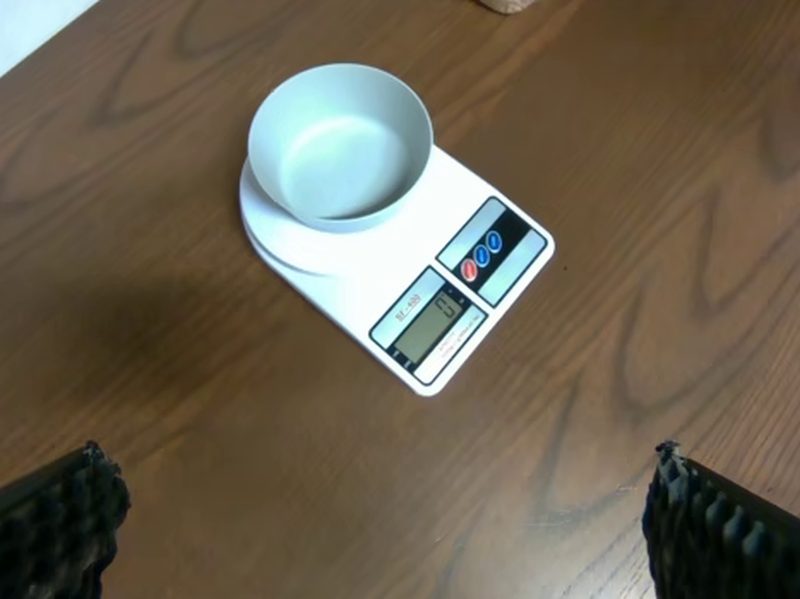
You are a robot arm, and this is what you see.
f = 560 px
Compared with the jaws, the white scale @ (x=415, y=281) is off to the right.
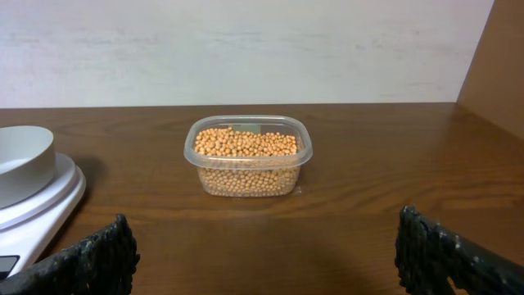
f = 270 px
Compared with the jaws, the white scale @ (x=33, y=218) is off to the left.
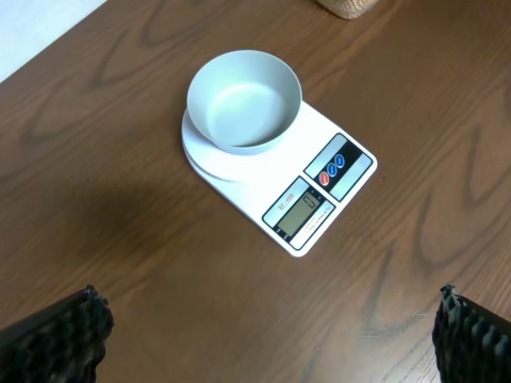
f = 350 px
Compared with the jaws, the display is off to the right.
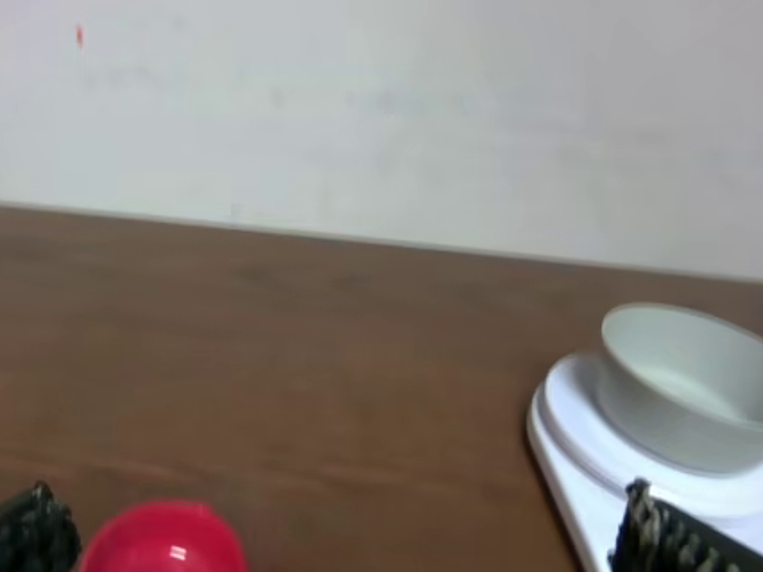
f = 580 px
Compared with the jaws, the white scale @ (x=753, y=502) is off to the right.
